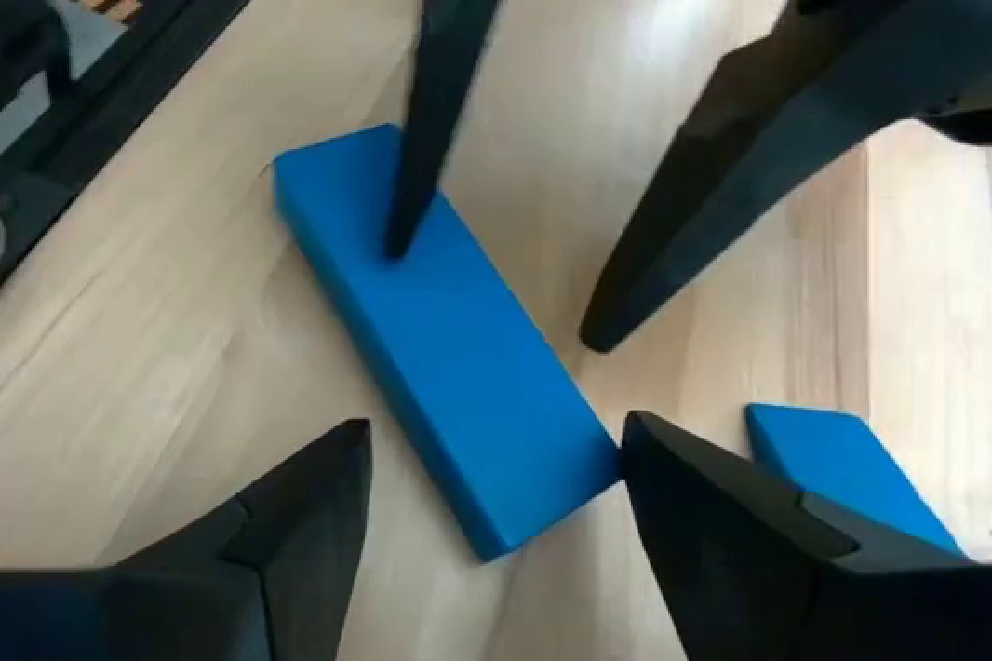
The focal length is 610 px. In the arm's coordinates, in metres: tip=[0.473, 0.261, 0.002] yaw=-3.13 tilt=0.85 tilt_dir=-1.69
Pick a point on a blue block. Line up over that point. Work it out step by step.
Blue block: pixel (514, 445)
Going straight down, the gripper lands at: (497, 441)
Error right in the image: about 0.001 m
Error up in the image: about -0.003 m
Image right, in the arm's axes = (cos(yaw), sin(yaw)) = (cos(-3.13), sin(-3.13)) = (-1.000, -0.012)
Image up, in the arm's axes = (-sin(yaw), cos(yaw)) = (0.012, -1.000)
Move = error right * image right + error up * image up = 0.001 * (-1.000, -0.012) + (-0.003) * (0.012, -1.000) = (-0.001, 0.003) m
Target = tip + move = (0.473, 0.261) + (-0.001, 0.003) = (0.472, 0.264) m
Distance to move = sqrt((-0.001)^2 + 0.003^2) = 0.003 m
Lined up already (within 0.02 m)? 0.003 < 0.02, so yes
